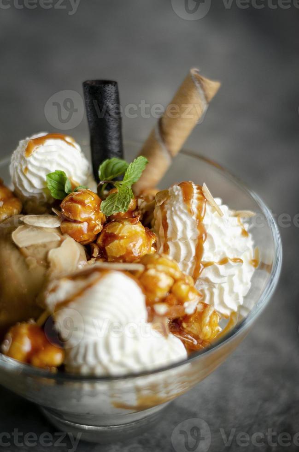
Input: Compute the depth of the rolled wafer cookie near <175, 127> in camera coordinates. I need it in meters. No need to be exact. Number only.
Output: 0.37
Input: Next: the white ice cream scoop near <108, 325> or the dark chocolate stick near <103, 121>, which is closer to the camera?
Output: white ice cream scoop
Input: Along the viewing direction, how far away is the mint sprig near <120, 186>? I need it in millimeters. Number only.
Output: 328
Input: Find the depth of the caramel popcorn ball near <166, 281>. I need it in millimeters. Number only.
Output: 290
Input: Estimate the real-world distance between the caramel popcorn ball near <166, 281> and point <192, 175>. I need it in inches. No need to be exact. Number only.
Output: 5
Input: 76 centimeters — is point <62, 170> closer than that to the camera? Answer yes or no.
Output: Yes.
